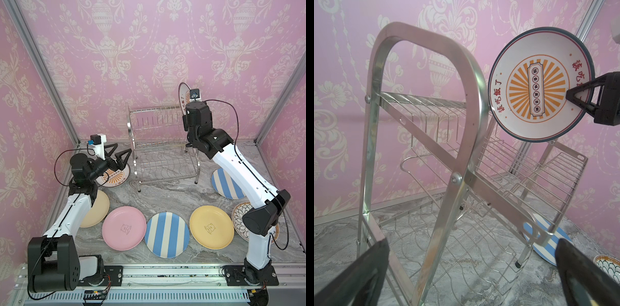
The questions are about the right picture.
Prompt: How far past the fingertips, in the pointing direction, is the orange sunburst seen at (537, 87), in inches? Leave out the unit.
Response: 12.0

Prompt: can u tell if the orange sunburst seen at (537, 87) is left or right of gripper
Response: right

